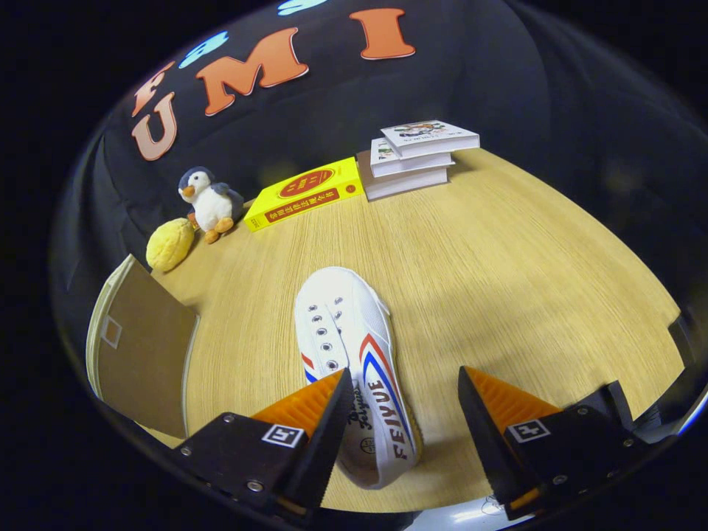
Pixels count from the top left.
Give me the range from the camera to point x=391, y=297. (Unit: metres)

The camera is 0.247m from point x=391, y=297.

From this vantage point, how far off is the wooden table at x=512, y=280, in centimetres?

20.6cm or so.

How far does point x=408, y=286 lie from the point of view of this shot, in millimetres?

Close to 252mm.

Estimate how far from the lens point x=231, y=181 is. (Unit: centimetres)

I'd say 74.0cm.

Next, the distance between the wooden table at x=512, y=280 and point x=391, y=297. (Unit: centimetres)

12.8cm

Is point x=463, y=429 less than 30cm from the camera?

yes

